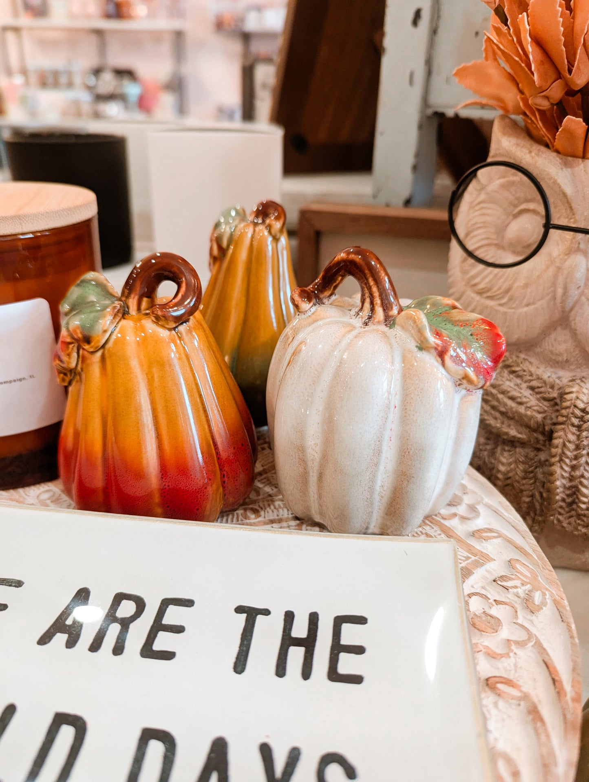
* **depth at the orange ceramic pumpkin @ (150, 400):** 371 millimetres
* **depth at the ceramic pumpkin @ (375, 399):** 358 millimetres
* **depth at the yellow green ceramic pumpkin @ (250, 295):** 440 millimetres
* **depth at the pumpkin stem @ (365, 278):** 375 millimetres
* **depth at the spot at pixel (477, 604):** 368 millimetres
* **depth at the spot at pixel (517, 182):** 439 millimetres
